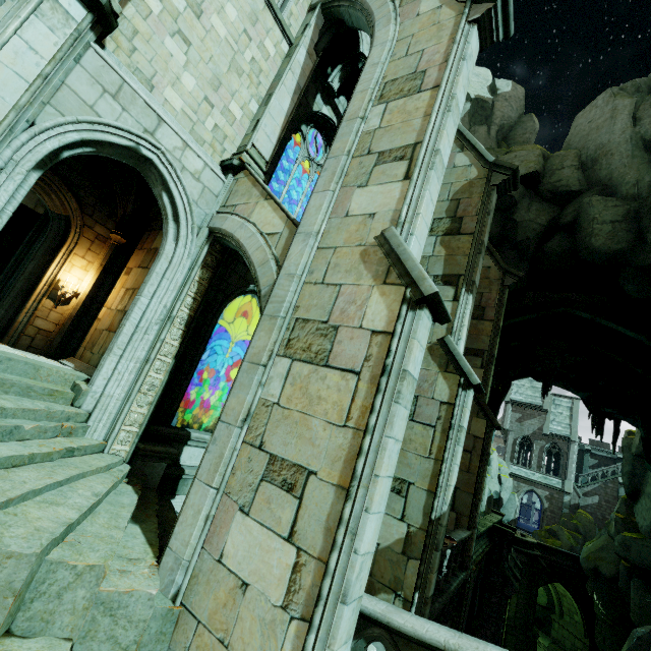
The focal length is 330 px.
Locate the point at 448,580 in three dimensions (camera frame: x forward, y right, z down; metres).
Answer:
(9.16, 3.45, 7.17)

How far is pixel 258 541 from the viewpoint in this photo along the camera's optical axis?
398 cm

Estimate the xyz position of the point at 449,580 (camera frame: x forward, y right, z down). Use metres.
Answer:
(9.17, 3.48, 7.18)

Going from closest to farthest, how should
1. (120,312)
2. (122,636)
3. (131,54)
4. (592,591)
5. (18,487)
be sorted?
(122,636), (18,487), (131,54), (120,312), (592,591)

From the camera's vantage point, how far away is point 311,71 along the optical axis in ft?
33.2

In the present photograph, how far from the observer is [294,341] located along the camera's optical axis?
16.5ft

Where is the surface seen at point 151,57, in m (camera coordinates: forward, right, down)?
(6.91, -3.70, -5.69)

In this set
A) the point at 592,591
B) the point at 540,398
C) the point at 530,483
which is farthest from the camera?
the point at 540,398

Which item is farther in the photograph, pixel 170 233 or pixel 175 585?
pixel 170 233

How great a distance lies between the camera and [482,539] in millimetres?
16422

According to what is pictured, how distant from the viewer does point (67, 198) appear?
33.8 feet

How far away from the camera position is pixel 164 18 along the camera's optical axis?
703cm

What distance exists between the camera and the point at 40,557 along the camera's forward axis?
3.33 meters

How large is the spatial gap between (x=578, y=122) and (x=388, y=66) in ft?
47.6

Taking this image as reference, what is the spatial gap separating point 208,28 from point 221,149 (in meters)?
2.63

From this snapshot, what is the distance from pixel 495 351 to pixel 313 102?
11.5 meters

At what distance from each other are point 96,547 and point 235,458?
6.04 ft

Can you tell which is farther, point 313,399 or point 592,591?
point 592,591

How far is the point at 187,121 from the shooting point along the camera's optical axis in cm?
770

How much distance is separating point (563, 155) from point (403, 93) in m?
13.4

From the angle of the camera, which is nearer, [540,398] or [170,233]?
[170,233]

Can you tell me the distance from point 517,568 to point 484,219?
26247 mm

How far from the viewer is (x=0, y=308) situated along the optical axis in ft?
31.6
